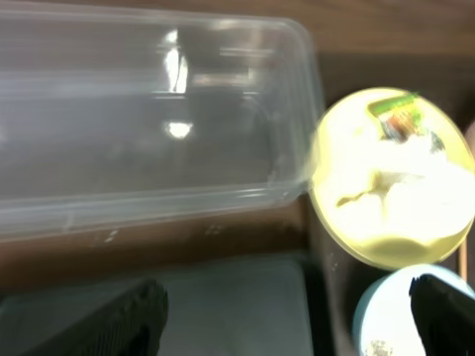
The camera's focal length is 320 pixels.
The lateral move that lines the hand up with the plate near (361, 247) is 7 centimetres to the right.
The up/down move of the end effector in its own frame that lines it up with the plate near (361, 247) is 12 centimetres down.
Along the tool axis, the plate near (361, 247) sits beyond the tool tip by 18 centimetres.
